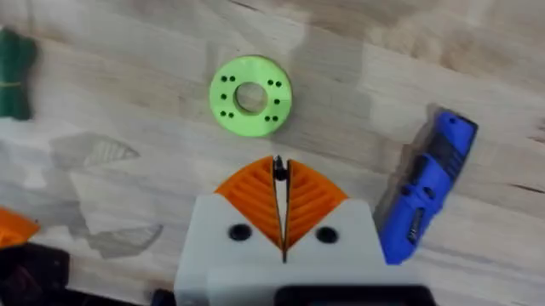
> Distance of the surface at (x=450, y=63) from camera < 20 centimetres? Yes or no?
no
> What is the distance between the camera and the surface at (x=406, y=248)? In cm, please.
about 37.5 centimetres
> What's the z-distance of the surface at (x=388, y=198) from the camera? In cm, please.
about 39.8 centimetres
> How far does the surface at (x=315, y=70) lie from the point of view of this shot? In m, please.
about 0.339 metres
